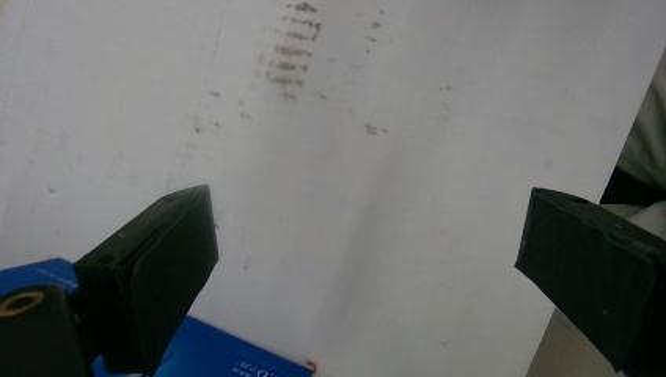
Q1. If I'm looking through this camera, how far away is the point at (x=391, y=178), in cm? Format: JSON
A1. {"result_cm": 24.8}

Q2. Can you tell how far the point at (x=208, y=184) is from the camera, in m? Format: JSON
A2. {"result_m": 0.270}

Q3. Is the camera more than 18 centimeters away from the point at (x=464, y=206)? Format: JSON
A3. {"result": true}

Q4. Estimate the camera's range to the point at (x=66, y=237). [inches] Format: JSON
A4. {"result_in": 11.6}

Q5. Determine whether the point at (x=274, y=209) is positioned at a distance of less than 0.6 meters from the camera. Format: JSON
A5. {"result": true}

